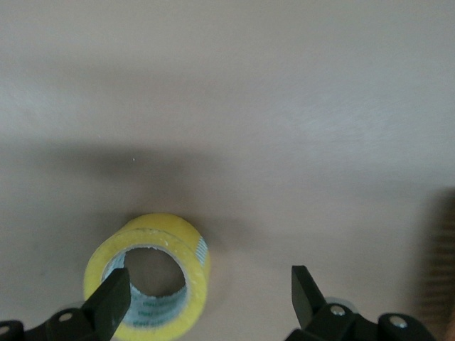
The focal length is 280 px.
sideways and up-down end effector shift to the tape:
2 inches left, 3 inches down
depth reading for the tape:
10 inches
